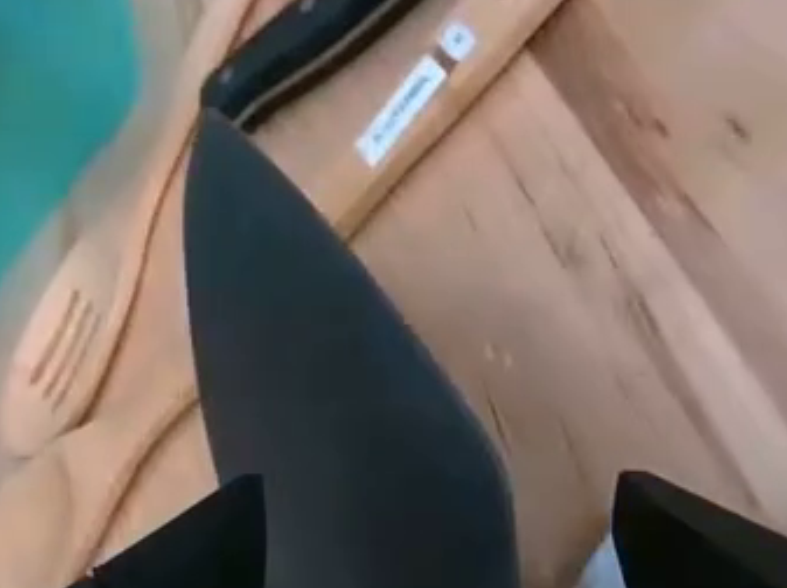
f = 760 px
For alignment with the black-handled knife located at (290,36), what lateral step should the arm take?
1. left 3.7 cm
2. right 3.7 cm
1.
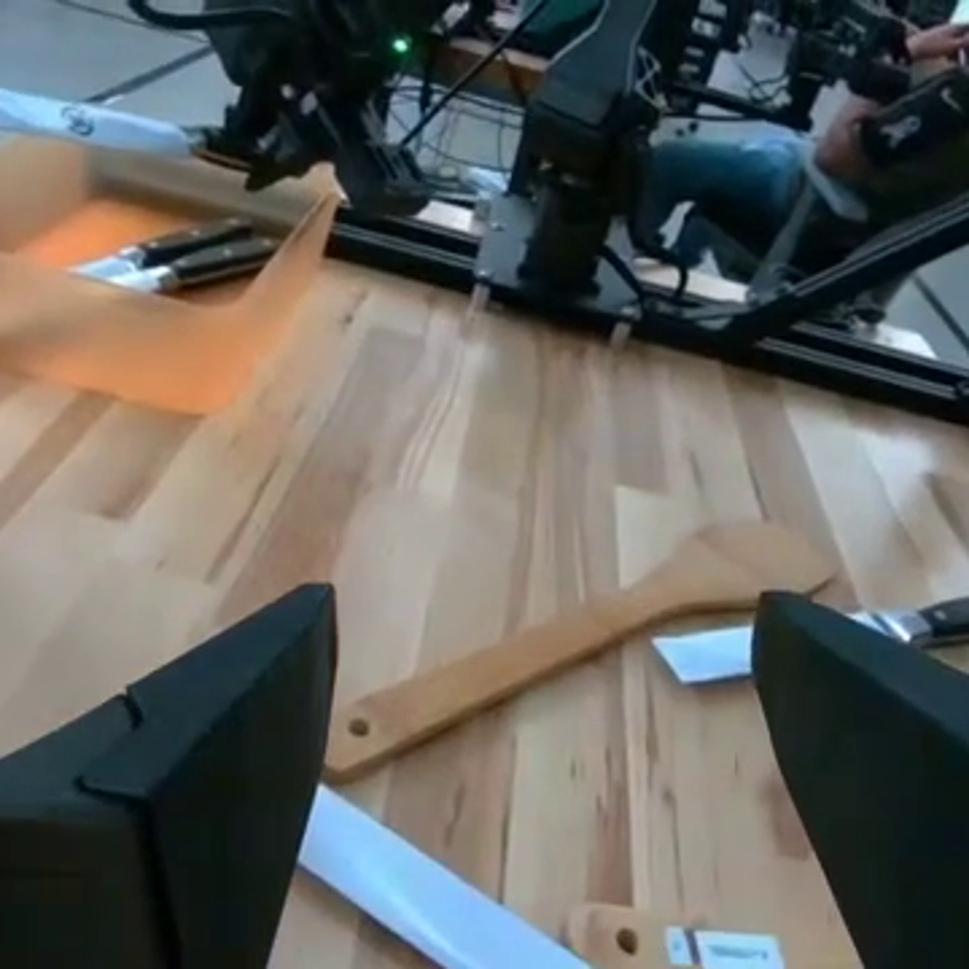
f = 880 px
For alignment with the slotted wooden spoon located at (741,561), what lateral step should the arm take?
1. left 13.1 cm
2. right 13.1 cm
2.
